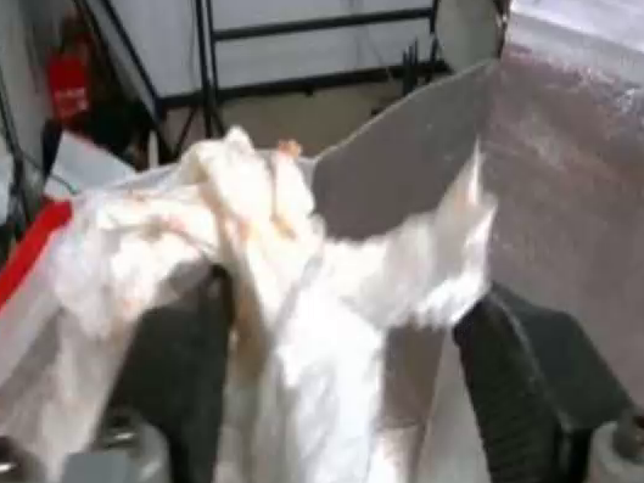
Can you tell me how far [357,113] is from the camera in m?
2.907

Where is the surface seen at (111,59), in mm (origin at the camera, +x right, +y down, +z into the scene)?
(-913, -589, 2576)

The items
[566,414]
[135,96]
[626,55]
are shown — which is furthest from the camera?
[135,96]

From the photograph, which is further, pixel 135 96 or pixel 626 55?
pixel 135 96

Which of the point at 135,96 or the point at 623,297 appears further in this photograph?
the point at 135,96

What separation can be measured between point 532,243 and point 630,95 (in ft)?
0.192

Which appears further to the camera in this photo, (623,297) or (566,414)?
(623,297)

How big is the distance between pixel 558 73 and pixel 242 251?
0.537 feet

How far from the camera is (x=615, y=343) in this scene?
0.862 feet

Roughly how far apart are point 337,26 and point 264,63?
382 millimetres

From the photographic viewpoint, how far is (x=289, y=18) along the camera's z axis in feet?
9.596

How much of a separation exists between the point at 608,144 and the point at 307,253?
0.161 meters

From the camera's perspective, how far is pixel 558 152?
0.248m

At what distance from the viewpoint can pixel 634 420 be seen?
0.279 feet

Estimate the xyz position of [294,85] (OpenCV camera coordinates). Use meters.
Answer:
(-0.146, -0.585, 3.047)

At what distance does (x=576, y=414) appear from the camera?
0.090 metres

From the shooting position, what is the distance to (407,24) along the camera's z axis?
3082 mm

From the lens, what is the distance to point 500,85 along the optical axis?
9.82 inches

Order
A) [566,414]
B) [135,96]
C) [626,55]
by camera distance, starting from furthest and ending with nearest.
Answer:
[135,96] → [626,55] → [566,414]

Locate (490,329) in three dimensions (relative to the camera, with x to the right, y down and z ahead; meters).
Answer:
(0.031, 0.012, 0.112)

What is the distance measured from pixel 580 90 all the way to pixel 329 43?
2849 mm

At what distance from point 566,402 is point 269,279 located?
0.063m

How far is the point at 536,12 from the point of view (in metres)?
0.237
